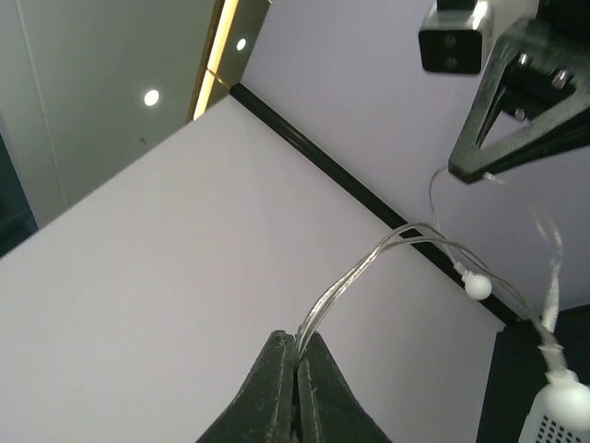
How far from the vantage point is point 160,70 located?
2179 mm

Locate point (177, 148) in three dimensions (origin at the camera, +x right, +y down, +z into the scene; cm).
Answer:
(-25.2, -16.1, 76.7)

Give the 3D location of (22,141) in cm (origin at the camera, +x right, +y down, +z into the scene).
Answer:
(-127.6, -38.4, 166.7)

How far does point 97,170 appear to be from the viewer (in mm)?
2292

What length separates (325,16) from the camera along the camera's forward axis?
0.707 m

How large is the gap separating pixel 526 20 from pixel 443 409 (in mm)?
793

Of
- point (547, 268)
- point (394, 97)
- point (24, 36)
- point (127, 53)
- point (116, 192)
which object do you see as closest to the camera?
point (116, 192)

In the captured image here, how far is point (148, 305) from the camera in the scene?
60.6 centimetres

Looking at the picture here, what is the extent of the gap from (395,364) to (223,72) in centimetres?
257.8

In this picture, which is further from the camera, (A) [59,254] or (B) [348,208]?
(B) [348,208]

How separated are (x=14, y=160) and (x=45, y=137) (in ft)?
0.580

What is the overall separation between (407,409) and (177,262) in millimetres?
546

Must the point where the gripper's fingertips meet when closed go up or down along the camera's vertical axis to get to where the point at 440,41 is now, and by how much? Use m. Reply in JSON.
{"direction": "up", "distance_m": 0.154}

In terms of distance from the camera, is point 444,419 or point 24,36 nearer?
point 444,419

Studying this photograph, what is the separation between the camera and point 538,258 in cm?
81.8

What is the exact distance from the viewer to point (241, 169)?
0.812 meters

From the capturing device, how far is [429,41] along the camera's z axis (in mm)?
244

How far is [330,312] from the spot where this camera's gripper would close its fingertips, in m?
0.682

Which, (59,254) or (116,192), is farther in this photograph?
(116,192)

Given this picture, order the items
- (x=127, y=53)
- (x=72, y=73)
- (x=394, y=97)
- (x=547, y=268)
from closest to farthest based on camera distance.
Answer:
(x=394, y=97) < (x=547, y=268) < (x=72, y=73) < (x=127, y=53)

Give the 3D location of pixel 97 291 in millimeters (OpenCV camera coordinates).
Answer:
(-322, 109, 582)

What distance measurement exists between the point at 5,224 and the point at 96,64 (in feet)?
3.626

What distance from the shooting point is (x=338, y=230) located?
853 mm

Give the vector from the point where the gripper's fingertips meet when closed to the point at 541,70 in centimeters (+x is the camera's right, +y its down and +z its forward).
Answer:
(12.7, -11.3, 9.1)

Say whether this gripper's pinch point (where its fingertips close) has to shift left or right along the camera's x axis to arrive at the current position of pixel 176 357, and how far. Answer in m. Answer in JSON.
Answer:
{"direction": "left", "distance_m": 0.197}

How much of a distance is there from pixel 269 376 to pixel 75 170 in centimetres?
245.2

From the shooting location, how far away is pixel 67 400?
1.669ft
